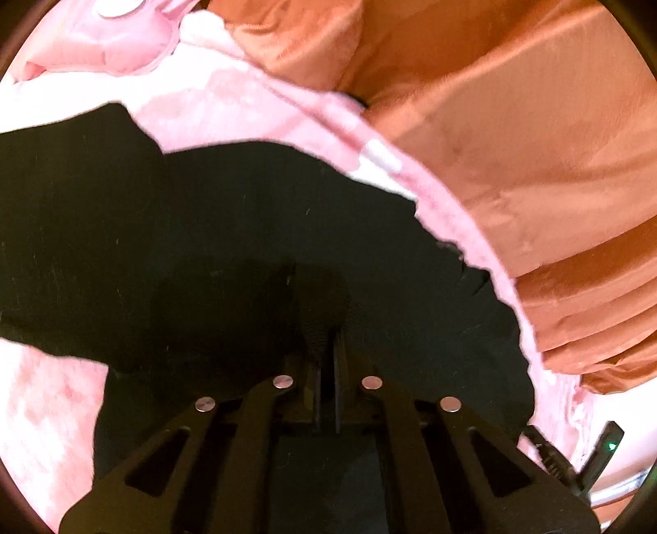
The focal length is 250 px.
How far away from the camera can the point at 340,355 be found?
0.095 m

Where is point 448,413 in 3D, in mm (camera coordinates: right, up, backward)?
(36, -43, -60)

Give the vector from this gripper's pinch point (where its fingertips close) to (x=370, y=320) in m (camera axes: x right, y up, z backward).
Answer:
(0.027, 0.004, -0.023)

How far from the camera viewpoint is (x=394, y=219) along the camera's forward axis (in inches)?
7.84

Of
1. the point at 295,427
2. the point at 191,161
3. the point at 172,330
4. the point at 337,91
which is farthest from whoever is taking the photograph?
the point at 337,91

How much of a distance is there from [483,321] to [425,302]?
10.3 cm

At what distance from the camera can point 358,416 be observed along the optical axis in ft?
0.223

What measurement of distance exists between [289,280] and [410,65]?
10.16 inches

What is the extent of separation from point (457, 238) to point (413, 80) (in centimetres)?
18.6

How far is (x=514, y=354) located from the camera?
0.808 ft

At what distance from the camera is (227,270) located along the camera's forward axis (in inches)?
4.59

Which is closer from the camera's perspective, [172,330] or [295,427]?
[295,427]

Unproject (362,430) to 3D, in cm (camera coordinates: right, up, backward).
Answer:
(1.1, -4.9, -6.7)

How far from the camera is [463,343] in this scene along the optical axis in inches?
7.83

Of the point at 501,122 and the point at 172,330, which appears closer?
the point at 172,330

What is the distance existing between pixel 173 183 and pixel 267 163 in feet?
0.207

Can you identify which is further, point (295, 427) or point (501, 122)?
point (501, 122)

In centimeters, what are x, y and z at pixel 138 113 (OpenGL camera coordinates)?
(-12.8, 10.7, -10.9)

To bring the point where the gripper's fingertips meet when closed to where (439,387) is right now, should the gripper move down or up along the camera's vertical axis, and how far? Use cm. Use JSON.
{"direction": "down", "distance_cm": 5.7}

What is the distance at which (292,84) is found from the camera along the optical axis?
17.3 centimetres

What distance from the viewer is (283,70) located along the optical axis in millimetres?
158

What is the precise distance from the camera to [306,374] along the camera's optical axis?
3.42 inches

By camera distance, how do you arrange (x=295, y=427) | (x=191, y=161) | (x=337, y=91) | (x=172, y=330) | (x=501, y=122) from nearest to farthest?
(x=295, y=427) < (x=172, y=330) < (x=191, y=161) < (x=501, y=122) < (x=337, y=91)

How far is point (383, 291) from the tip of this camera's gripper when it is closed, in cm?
5.6

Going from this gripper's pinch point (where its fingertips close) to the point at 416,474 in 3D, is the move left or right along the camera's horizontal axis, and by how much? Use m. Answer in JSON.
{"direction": "right", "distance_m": 0.020}

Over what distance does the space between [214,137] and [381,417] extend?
0.176 meters

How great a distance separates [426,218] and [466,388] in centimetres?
16.9
